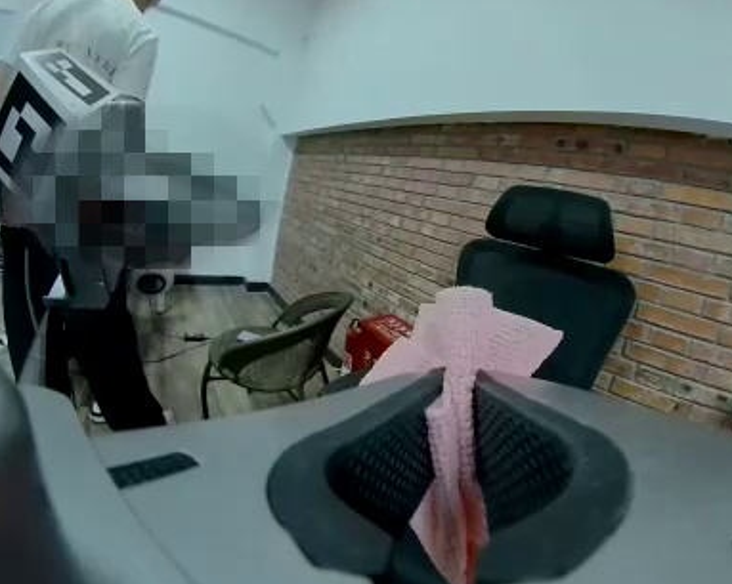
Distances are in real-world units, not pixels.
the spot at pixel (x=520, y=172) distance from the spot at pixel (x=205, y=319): 2.46 meters.
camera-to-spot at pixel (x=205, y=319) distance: 2.36 meters.
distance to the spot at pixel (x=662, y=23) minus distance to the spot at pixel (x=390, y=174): -1.26 meters.
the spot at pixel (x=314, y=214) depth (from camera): 2.33 meters.
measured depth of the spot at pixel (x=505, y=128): 0.97 meters.
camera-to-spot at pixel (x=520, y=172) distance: 0.94 meters.
